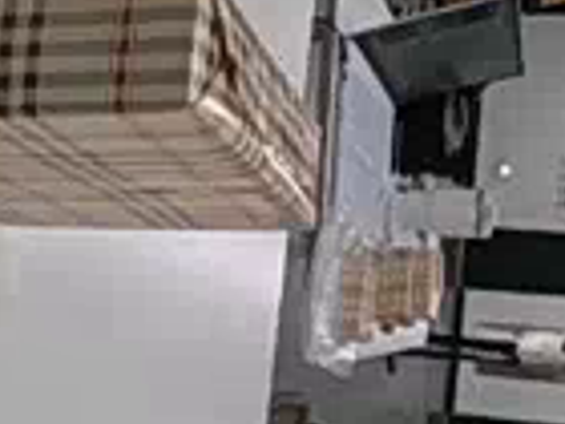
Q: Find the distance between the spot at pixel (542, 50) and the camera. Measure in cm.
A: 1097.0 cm
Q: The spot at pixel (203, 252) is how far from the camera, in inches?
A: 18.0 in
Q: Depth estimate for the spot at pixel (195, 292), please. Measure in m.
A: 0.445 m
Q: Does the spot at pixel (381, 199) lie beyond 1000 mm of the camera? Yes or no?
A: Yes
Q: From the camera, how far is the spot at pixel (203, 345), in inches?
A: 18.1 in
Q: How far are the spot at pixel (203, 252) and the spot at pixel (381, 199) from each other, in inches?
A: 41.7 in
